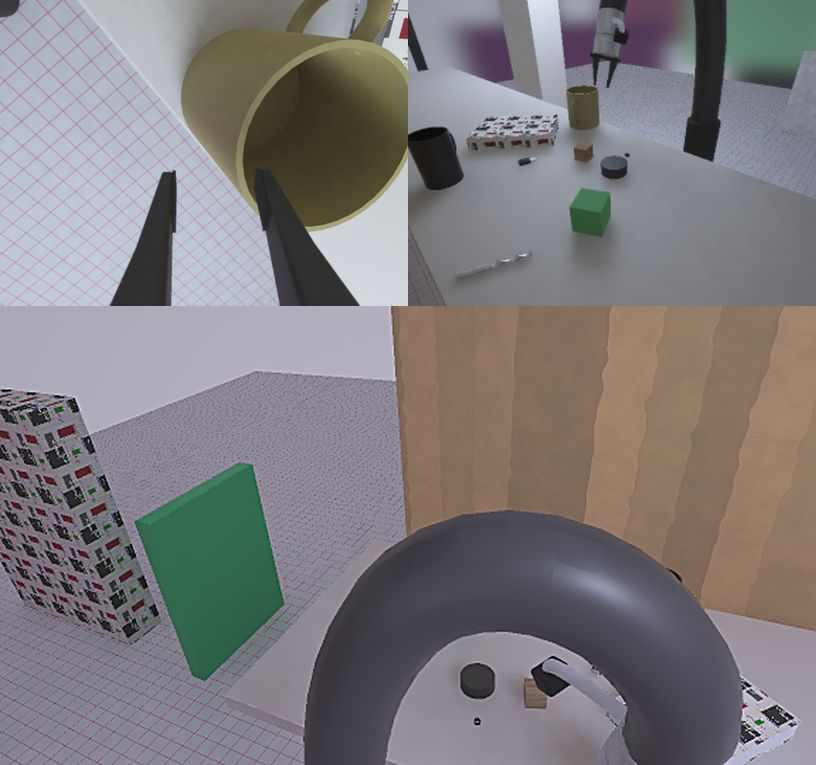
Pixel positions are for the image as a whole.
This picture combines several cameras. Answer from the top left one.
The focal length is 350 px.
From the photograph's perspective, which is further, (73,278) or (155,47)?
(73,278)

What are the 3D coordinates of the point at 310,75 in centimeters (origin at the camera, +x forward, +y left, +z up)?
(23.4, -7.0, 5.1)

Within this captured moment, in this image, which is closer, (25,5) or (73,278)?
(25,5)

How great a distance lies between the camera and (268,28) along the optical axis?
0.234 m

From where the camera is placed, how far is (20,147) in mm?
1035

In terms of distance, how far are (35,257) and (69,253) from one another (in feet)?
0.367

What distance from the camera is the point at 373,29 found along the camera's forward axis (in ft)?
0.510

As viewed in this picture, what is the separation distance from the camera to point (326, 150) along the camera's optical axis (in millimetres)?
216

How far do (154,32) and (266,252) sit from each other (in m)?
1.386

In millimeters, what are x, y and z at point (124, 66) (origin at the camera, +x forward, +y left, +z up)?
(1037, 236, 259)

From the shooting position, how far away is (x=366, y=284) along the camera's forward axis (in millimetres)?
363

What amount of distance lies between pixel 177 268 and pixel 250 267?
0.318 m

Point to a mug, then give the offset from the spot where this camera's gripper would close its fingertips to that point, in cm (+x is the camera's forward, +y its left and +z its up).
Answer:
(308, 115), offset (10.0, -6.7, 3.6)

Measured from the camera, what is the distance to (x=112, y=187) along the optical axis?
1.170 meters

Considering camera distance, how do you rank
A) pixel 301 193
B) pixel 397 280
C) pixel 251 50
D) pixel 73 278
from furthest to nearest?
pixel 73 278 > pixel 397 280 > pixel 301 193 > pixel 251 50

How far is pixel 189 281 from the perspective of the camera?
1.418 metres

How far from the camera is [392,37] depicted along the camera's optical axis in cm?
22.5

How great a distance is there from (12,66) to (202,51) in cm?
92.2
